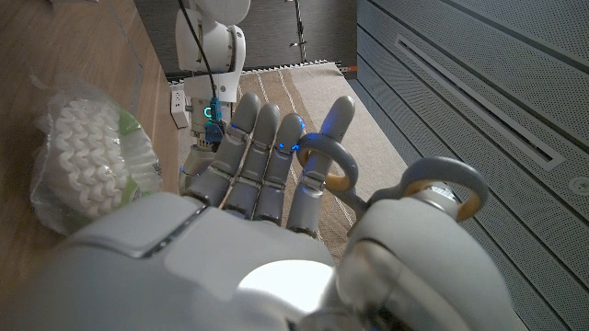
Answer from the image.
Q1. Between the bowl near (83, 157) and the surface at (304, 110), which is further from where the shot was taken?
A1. The surface at (304, 110).

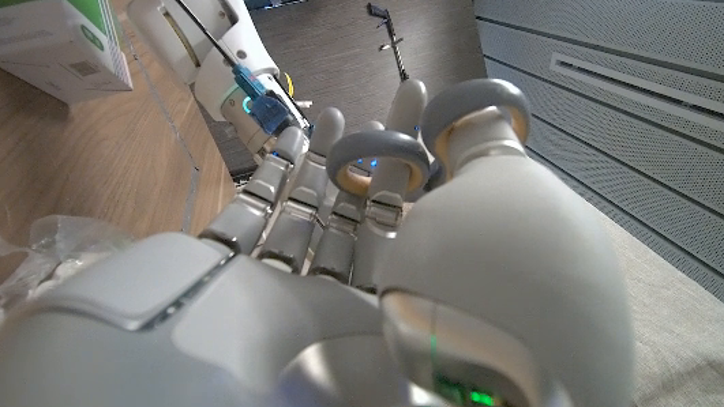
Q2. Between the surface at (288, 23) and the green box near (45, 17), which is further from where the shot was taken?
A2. The surface at (288, 23).

